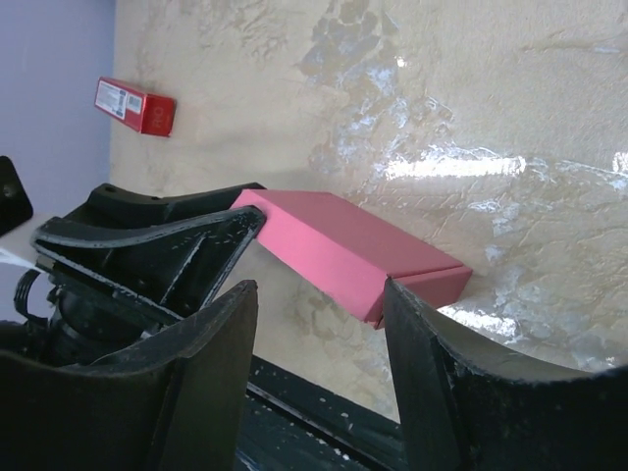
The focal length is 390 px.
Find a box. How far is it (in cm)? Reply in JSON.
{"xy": [144, 112], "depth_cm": 47.0}
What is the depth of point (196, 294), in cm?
23.5
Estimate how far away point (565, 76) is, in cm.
19.5
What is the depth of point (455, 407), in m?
0.07
